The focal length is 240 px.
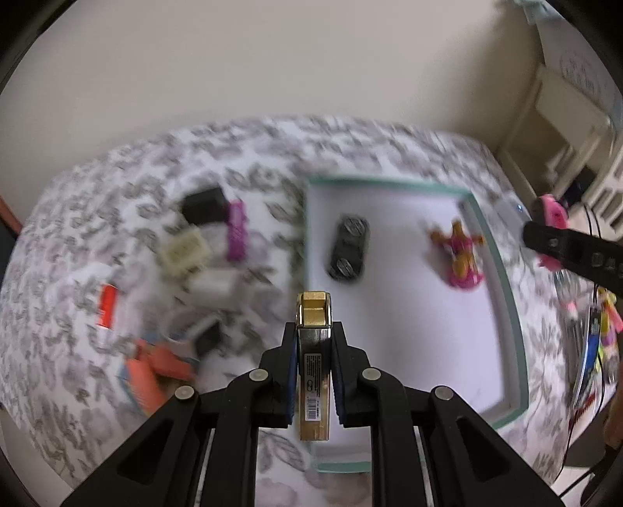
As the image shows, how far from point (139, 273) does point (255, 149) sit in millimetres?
248

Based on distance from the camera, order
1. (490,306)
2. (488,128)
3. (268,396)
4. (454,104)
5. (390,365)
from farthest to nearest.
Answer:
(488,128) → (454,104) → (490,306) → (390,365) → (268,396)

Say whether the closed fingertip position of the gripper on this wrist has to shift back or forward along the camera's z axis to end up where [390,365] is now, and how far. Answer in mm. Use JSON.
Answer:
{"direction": "forward", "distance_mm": 70}

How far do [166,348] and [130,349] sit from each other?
0.067m

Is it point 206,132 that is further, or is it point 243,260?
point 206,132

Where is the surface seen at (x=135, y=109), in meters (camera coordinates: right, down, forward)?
(-0.390, -0.353, 0.333)

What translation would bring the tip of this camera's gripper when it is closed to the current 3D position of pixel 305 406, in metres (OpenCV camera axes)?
(-0.002, 0.032, -0.029)

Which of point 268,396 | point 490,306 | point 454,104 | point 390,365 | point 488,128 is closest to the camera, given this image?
point 268,396

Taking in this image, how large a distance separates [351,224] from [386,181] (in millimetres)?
88

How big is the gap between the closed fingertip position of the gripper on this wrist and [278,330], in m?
0.095

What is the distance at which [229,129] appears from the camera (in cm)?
37.1

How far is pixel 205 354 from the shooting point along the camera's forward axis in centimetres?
18.8

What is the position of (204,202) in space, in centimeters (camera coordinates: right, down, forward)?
(-11.8, -7.2, 23.9)

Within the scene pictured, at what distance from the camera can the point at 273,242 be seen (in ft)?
0.855

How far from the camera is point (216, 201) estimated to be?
241 mm

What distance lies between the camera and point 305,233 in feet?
0.875

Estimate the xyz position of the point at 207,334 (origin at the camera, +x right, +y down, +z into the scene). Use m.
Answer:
(-0.089, 0.057, 0.188)

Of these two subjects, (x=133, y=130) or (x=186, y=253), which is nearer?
(x=186, y=253)

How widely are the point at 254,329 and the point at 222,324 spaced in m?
0.033

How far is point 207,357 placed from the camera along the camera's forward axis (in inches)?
7.99

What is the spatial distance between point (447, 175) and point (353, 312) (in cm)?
28.6

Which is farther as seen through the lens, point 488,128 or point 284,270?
point 488,128

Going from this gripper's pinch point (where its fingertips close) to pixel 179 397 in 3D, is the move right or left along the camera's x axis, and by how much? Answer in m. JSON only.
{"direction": "left", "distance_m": 0.041}

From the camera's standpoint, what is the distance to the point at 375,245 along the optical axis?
258 mm

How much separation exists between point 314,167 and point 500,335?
32.7cm

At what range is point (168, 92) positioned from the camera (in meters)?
0.323

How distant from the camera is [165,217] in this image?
10.93 inches
